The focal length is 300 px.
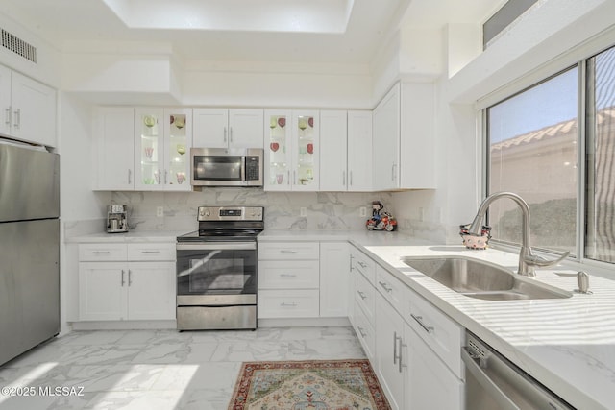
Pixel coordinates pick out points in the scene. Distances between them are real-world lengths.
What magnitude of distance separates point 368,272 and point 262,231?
1416 millimetres

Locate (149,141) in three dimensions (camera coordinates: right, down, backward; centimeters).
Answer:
(-158, -63, -302)

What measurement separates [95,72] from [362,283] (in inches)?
114

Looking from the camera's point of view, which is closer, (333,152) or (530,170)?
(530,170)

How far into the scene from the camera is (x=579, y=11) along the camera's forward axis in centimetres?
121

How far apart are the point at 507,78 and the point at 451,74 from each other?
0.53 meters

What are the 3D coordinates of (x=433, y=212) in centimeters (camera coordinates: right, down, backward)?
(103, 6, -247)

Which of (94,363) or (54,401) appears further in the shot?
(94,363)

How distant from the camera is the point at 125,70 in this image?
265 cm

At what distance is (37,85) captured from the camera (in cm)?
244

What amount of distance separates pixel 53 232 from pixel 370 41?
3112 millimetres

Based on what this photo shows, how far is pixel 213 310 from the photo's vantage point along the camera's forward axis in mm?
2693

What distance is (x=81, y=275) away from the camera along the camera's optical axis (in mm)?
2707

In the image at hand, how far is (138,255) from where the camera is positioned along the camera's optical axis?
272 centimetres

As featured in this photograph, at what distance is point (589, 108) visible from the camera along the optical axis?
1.45 m

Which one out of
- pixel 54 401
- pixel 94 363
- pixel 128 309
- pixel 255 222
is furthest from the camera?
pixel 255 222

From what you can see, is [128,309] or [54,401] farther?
[128,309]

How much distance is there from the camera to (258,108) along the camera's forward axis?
3.03 m

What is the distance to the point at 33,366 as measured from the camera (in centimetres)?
216

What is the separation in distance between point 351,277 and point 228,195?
5.20 ft

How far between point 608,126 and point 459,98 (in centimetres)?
94

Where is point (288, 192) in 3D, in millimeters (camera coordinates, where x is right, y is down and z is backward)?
(-208, -138, -3352)

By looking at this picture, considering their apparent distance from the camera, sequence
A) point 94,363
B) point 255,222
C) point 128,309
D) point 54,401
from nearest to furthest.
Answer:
point 54,401 → point 94,363 → point 128,309 → point 255,222
